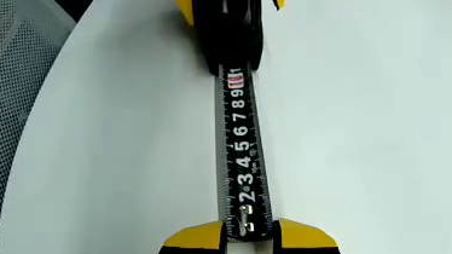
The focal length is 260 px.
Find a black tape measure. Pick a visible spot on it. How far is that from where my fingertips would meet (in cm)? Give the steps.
Where the fingertips would meet: at (258, 212), depth ≈ 12.5 cm
Black tape measure: at (245, 189), depth ≈ 12.6 cm
Forward = object depth − fingertip depth = 12.6 − 12.5 = 0.1 cm
Right of the fingertips ≈ -0.6 cm
Down from the fingertips ≈ -1.4 cm
Total distance = √(forward² + right² + down²) = √(0.1² + (-0.6)² + (-1.4)²) = 1.5 cm
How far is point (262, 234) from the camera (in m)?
0.11
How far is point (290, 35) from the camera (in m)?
0.22
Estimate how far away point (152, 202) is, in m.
0.13
